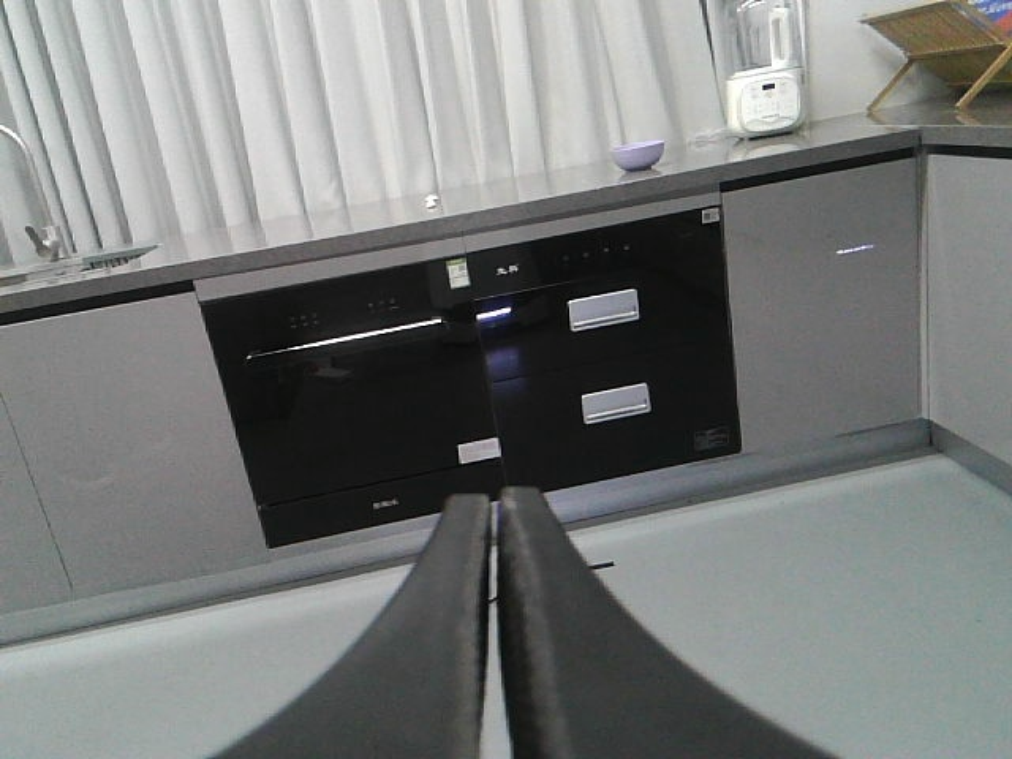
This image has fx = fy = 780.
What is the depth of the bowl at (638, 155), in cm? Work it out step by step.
Physical size: about 11.3 cm
Endpoints: (613, 159), (662, 152)
Apparent size = sqrt((662 - 613)^2 + (159 - 152)^2) = 49 px
Depth = focal length * physical size / apparent size = 780 * 11.3 / 49 = 179.9 cm
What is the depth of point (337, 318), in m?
1.723
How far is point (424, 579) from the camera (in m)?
0.090
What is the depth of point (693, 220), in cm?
175.2
